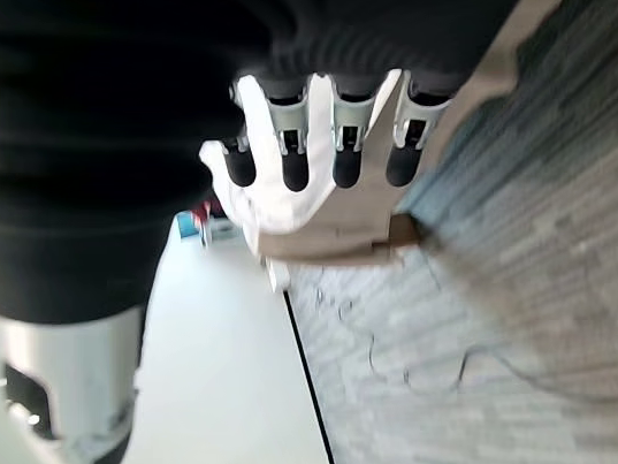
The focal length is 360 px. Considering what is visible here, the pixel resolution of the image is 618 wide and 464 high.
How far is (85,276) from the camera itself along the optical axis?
0.065 metres

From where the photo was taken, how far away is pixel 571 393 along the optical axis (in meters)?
0.802

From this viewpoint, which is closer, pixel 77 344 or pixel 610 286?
pixel 77 344

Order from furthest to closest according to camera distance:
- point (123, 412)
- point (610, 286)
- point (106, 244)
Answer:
point (610, 286), point (123, 412), point (106, 244)

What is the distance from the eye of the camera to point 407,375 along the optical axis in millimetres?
1393

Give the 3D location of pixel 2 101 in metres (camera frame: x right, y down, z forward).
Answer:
(-0.043, -0.018, 0.050)

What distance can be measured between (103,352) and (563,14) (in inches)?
34.79

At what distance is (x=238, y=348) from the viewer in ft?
8.674

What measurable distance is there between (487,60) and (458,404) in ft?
3.402

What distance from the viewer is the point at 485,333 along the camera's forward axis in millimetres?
1000

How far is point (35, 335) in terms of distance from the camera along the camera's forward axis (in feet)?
0.225

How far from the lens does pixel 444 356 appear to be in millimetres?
1172

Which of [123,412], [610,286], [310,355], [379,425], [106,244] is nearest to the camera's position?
[106,244]

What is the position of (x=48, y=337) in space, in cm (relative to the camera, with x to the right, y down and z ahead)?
(-5.2, 2.1, 6.9)

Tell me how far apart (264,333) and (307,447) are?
2.716 ft

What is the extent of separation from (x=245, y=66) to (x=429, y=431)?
5.057ft

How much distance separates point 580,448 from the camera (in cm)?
79.6

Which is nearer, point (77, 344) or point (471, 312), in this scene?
point (77, 344)

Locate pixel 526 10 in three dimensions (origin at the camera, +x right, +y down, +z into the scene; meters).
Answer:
(0.255, -0.259, 0.450)

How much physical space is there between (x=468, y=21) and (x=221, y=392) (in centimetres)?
274.2

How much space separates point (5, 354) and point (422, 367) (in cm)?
138.1

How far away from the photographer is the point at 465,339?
1072 mm
